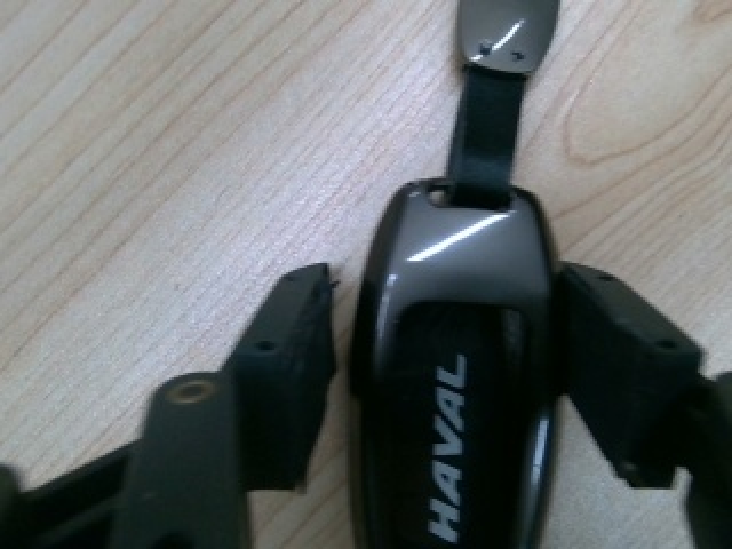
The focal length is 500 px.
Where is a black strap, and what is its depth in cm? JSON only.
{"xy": [486, 131], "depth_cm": 8.8}
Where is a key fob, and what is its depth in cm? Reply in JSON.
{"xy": [451, 355], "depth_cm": 8.3}
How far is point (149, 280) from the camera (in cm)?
11.0
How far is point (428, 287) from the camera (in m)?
0.083
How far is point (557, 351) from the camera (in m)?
0.086
